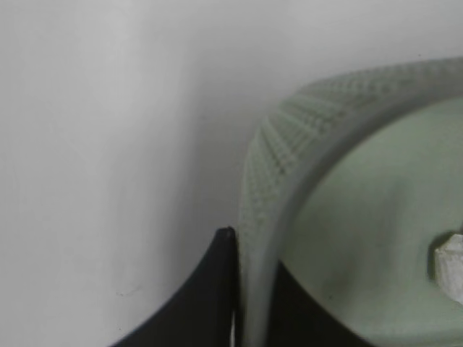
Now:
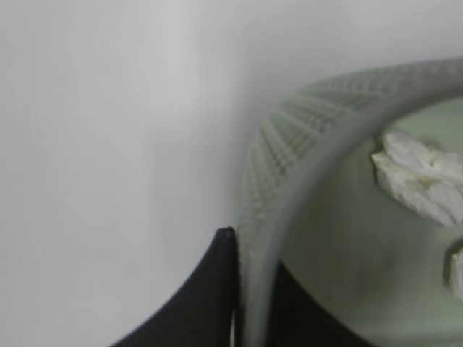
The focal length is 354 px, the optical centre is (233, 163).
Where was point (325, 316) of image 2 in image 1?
on the gripper
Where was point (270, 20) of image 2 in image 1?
[191, 15]
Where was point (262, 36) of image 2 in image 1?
[183, 30]
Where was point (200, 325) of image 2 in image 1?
on the gripper
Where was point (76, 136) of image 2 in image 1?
out of view
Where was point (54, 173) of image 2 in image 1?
out of view
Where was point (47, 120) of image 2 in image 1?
out of view
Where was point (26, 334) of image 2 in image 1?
out of view
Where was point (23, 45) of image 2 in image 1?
out of view
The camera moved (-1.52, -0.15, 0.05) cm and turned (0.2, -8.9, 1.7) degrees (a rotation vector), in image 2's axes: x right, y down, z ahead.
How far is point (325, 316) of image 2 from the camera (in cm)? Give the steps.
Match in image 1: it moves with the camera, so can't triangulate
Depth ≈ 7.2 cm
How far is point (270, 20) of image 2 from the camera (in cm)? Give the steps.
Match in image 1: (191, 15)
Lens distortion: small
Corrected for the turn = (191, 15) rotated by (-0.2, 8.9, -1.7) degrees = (242, 18)
Parallax in x = 242 - 270 = -28 px
Pixels from centre = 242 - 233 = 9 px
Depth = (focal length · move right - pixels from centre · move ahead) / parallax = (354 · (-1.52) - 9 · 0.05) / (-28) = (-538.08 - 0.45) / (-28) = -538.53 / (-28) = 19.2 cm
